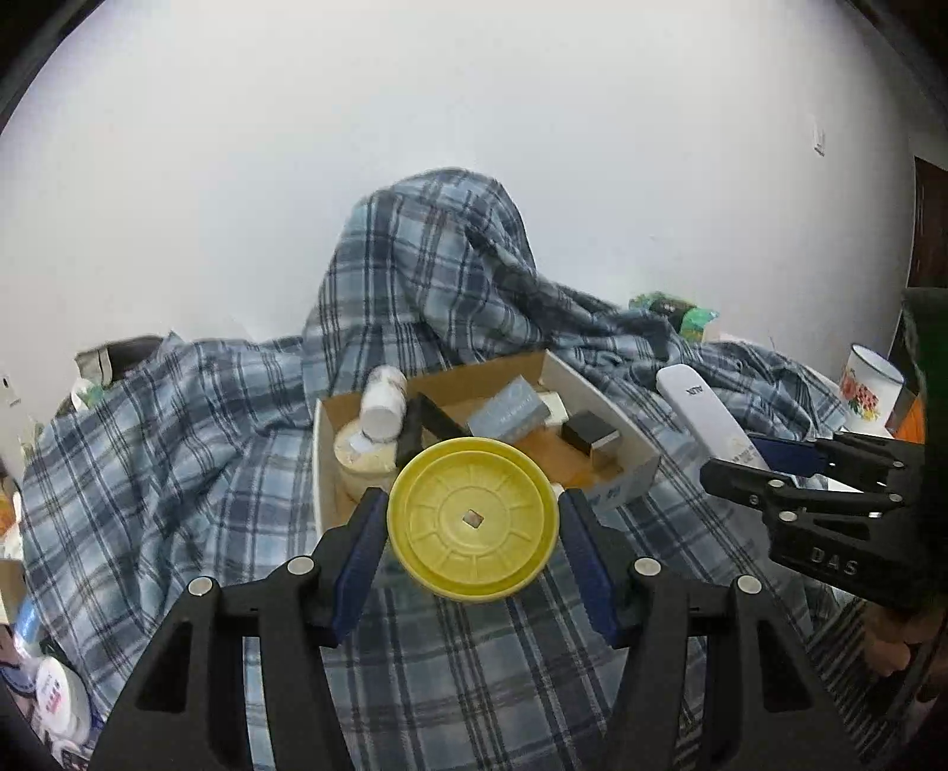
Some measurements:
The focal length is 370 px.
What's the distance from my viewpoint to the cardboard box at (459,389) in centimetres? Format: JSON
=> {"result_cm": 36.5}
How far should the jaws open to grab the small bottle at (383,397) in centimetres? Format: JSON
=> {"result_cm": 3.2}
Distance between the cardboard box at (459,389) and the small bottle at (383,397) please
(in centimetres) Format: JSON
=> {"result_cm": 12.7}
